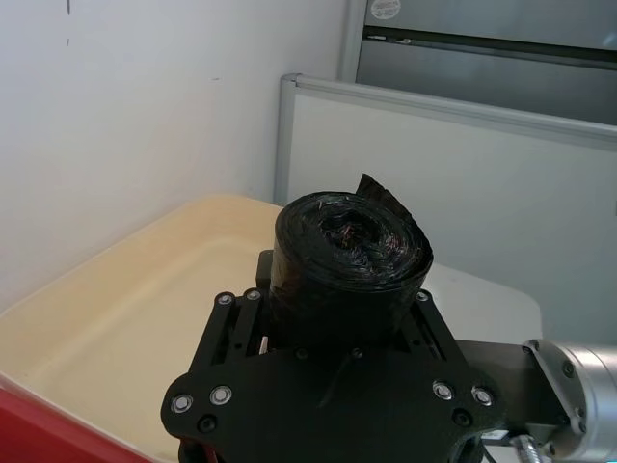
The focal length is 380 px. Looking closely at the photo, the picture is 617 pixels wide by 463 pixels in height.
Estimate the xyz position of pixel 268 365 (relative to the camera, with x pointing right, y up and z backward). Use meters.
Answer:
(-0.013, -0.043, -0.124)

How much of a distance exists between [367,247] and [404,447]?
0.060 m

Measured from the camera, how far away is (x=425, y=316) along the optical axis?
14.7 cm

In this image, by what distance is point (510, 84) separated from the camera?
797 mm

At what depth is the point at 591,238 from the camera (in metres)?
0.623

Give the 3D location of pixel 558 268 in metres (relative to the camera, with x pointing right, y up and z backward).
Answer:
(0.441, -0.063, -0.660)

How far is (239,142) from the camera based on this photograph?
65.9 centimetres

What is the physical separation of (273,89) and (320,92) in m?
0.087

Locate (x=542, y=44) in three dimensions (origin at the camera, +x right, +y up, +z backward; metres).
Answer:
(0.472, 0.378, -0.755)

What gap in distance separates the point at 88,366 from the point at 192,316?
12.9 cm

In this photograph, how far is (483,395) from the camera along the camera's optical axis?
0.118m

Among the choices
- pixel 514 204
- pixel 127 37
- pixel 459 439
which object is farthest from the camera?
pixel 514 204

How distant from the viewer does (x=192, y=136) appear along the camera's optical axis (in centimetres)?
54.7

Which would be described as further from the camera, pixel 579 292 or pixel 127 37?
pixel 579 292

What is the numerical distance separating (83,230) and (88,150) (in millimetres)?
90

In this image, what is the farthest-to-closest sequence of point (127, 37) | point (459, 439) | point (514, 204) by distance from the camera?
point (514, 204) → point (127, 37) → point (459, 439)

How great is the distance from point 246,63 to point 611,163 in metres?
0.583

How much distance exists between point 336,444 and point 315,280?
0.046m

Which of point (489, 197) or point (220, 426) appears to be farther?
point (489, 197)

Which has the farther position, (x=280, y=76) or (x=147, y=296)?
(x=280, y=76)

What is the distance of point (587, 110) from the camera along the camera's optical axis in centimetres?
77.1

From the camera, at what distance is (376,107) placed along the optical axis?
26.10 inches

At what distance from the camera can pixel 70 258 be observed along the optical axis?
1.389 feet
